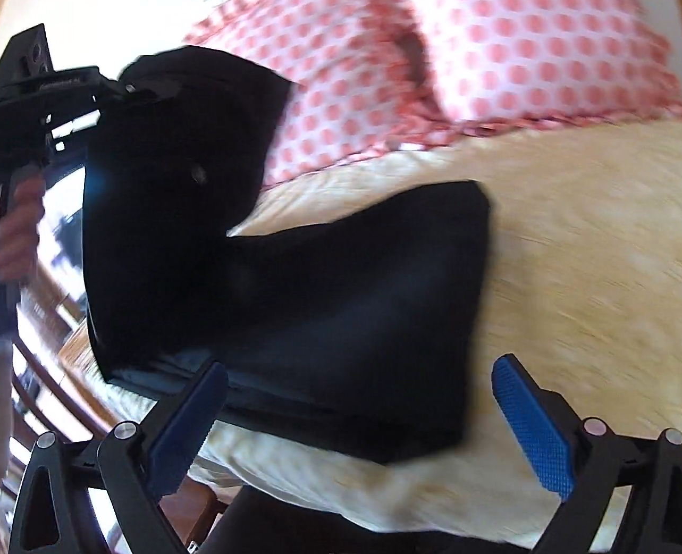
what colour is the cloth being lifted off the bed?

the cloth is black.

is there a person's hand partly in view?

yes, at the left edge

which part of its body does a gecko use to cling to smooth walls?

a gecko clings with the tiny hairs on its toe pads.

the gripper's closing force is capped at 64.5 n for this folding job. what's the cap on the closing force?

64.5 n

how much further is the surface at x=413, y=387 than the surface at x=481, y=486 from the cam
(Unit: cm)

3.9

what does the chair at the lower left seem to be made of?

wood, by the look of it

